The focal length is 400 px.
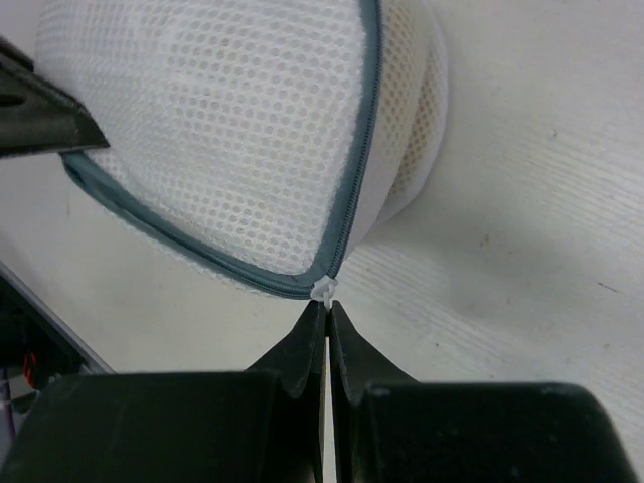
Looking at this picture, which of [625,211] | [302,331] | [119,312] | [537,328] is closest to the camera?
[302,331]

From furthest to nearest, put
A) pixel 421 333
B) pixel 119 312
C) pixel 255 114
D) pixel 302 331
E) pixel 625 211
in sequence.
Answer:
pixel 119 312 → pixel 421 333 → pixel 625 211 → pixel 255 114 → pixel 302 331

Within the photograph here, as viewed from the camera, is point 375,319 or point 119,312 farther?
point 119,312

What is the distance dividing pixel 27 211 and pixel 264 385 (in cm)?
53.0

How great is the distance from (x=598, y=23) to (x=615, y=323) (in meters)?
0.149

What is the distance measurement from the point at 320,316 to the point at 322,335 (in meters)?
0.017

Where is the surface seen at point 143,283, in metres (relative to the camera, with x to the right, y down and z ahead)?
(-0.171, 0.032, 0.360)

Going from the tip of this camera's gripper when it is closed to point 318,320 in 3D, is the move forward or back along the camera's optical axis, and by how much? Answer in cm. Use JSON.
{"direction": "back", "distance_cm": 3.0}

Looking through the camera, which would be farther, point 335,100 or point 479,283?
point 479,283

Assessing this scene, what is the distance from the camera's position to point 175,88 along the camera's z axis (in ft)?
0.467

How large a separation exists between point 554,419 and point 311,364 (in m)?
0.060

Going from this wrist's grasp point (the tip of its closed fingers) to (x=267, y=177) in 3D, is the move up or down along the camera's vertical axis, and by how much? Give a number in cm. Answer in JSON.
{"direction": "up", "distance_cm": 4.2}

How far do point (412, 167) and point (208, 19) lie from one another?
0.408 feet

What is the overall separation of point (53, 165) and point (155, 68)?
0.351 m

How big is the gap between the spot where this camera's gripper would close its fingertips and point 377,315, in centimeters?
11.5

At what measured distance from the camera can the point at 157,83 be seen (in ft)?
0.477

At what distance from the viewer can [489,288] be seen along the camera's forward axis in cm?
22.3

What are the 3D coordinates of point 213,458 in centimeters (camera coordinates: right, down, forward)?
(-0.9, 1.6, 3.0)

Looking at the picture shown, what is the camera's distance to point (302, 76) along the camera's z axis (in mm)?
128

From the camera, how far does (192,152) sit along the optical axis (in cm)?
14.7

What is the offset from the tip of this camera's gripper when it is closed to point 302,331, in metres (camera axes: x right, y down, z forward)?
(-0.006, 0.005, -0.041)

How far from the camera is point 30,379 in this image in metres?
0.431

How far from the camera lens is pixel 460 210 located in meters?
0.228

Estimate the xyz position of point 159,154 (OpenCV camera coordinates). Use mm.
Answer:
(-67, -37, 155)

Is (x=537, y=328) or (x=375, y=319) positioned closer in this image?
(x=537, y=328)

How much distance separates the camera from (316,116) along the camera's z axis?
0.128 meters

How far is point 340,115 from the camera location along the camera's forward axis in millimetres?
127
